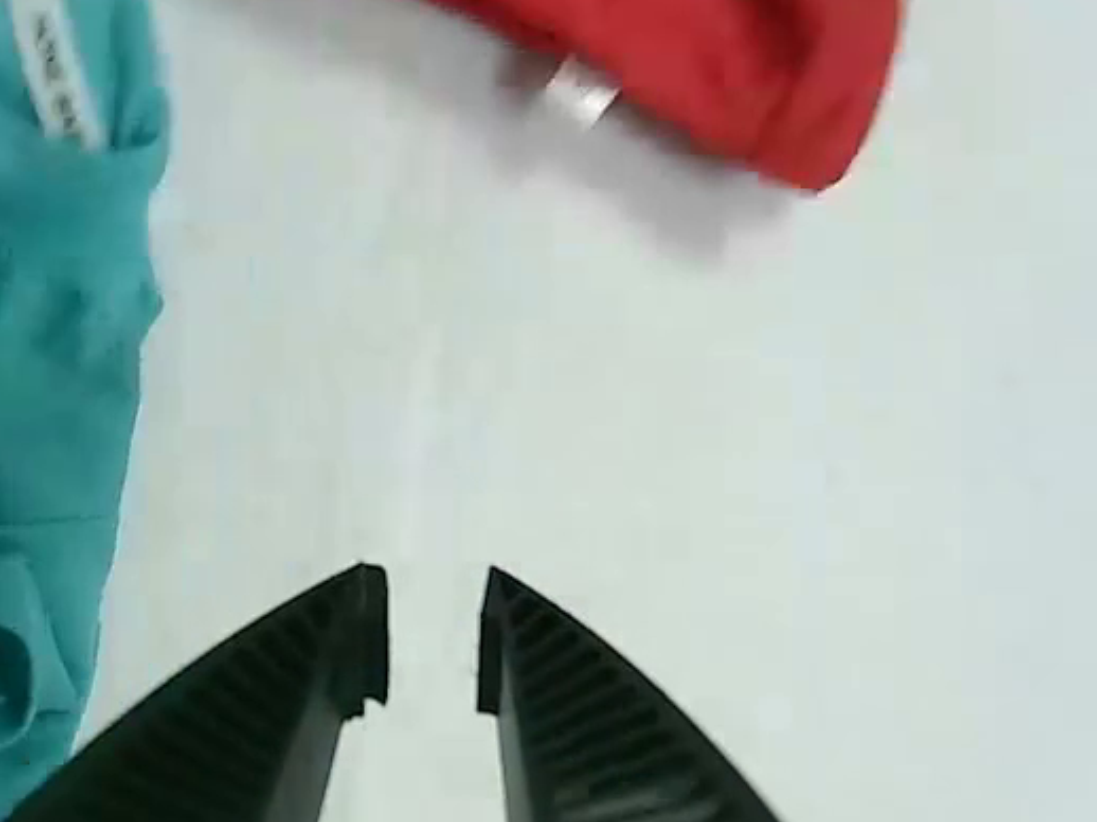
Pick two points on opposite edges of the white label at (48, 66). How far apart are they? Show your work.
True span ≈ 1.0 cm
Opposite edges: (26, 74), (77, 58)
Span in pixels = √((77 - 26)² + (74 - 58)²) = 53 px
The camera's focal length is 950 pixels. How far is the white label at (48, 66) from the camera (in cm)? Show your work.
Depth = focal length × true span / span in pixels = 950 × 1.0 / 53 = 17.9 cm
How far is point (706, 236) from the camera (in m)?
0.240
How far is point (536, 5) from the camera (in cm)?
20.6
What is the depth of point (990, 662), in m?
0.258
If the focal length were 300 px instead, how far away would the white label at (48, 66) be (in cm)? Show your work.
Depth = focal length × true span / span in pixels = 300 × 1.0 / 53 = 5.7 cm
